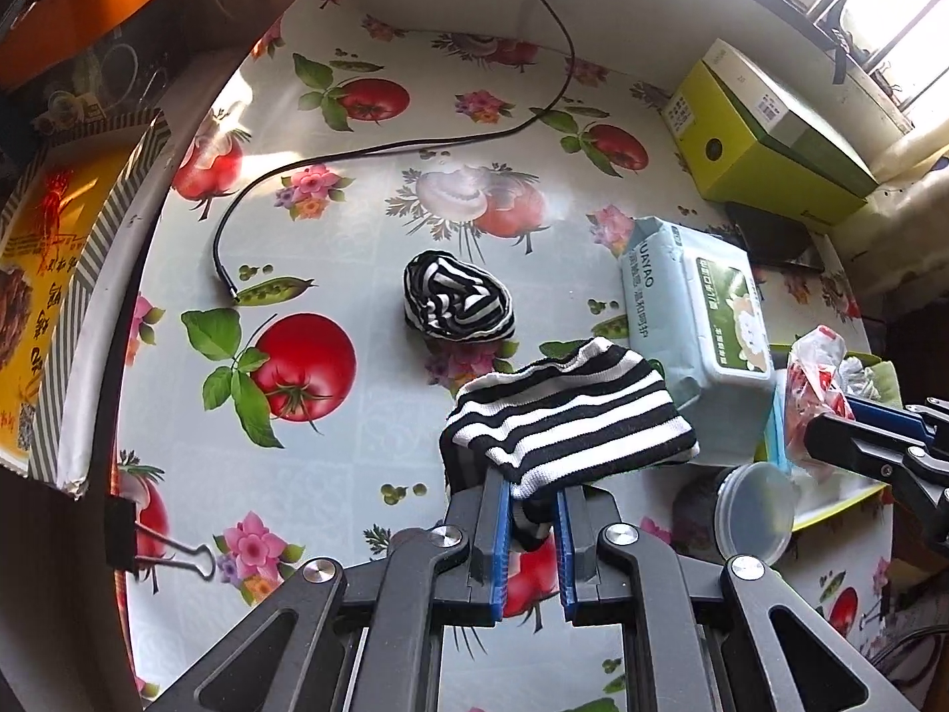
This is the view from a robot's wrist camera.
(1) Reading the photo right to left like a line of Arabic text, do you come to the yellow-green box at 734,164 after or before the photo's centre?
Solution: before
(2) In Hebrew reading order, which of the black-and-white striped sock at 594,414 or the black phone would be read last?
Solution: the black-and-white striped sock
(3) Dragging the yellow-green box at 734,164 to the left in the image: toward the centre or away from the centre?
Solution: toward the centre
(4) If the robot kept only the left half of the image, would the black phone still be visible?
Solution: no
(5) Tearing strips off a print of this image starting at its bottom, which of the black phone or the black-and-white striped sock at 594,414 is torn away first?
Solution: the black-and-white striped sock
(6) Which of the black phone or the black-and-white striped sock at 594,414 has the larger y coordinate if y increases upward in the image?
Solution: the black phone
